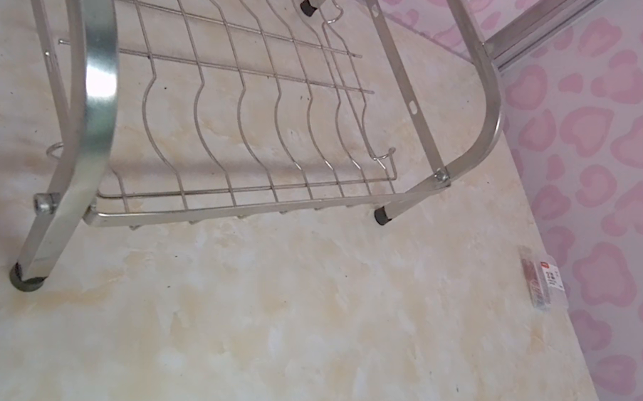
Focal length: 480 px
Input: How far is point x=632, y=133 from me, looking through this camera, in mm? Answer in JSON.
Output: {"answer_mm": 704}
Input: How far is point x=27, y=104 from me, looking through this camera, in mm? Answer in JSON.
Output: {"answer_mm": 285}
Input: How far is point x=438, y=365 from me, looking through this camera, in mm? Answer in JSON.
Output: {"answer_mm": 442}
